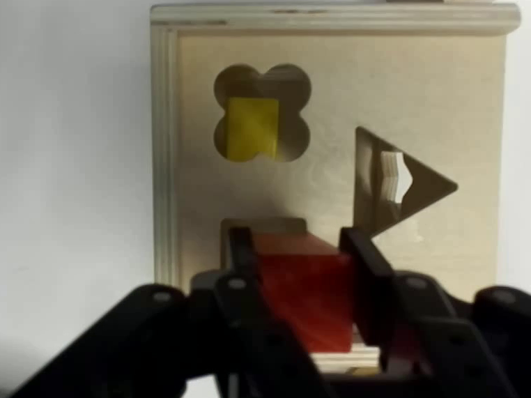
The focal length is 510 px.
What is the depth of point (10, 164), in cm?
33.2
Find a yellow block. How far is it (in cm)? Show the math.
Position in the image: (254, 113)
Edge pixels: (251, 158), (252, 98)
Span in pixels = sqrt((252 - 251)**2 + (158 - 98)**2) = 60 px
Real span ~ 2.3 cm
Depth = focal length * real span / span in pixels = 510 * 2.3 / 60 = 19.6 cm
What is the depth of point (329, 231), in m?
0.201
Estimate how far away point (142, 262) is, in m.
0.340
